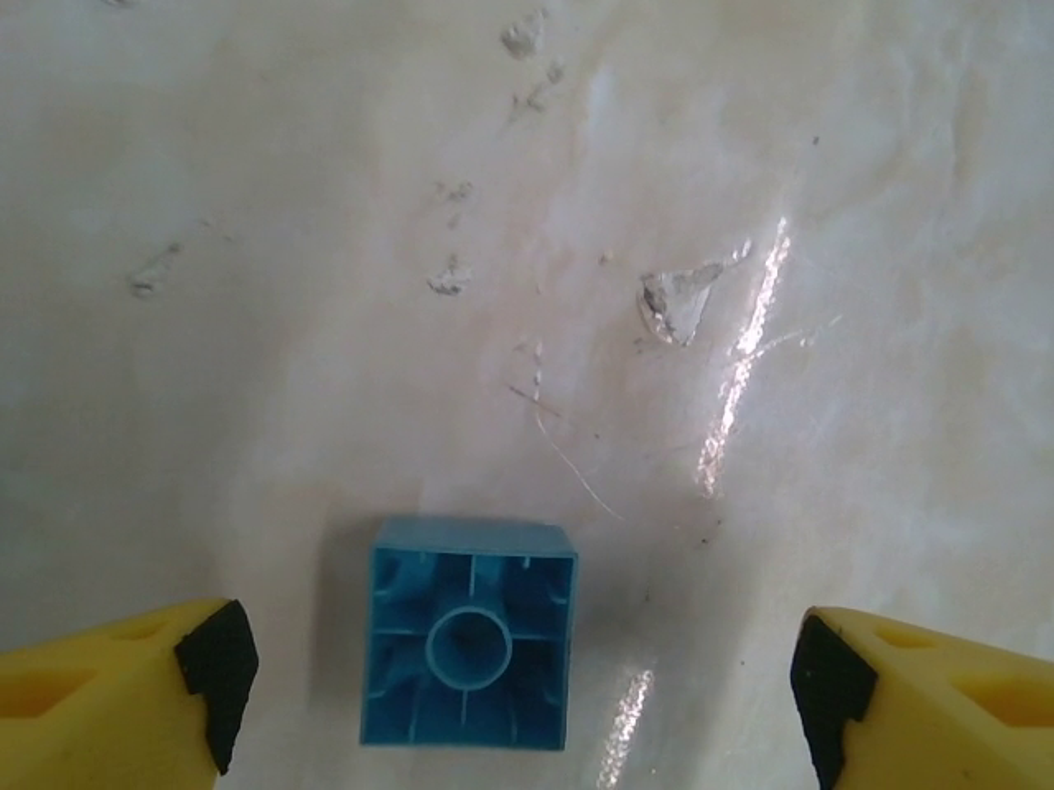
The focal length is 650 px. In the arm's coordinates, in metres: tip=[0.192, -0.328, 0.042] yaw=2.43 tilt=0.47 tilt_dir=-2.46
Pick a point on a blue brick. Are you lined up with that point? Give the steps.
Blue brick: at (470, 632)
Spot straight below the gripper: (515, 611)
Error right in the image ≈ -0.007 m
Error up in the image ≈ -0.004 m
Image right, in the arm's axes = (cos(yaw), sin(yaw)) = (cos(2.43), sin(2.43)) = (-0.757, 0.653)
Image up, in the arm's axes = (-sin(yaw), cos(yaw)) = (-0.653, -0.757)
Move = error right × image right + error up × image up = -0.007 × (-0.757, 0.653) + (-0.004) × (-0.653, -0.757) = (0.008, -0.002) m
Target = tip + move = (0.192, -0.328) + (0.008, -0.002) = (0.200, -0.330) m
Length of the move = √(0.008² + (-0.002)²) = 0.008 m
Lined up (within 0.02 m)? 0.008 < 0.02, so yes
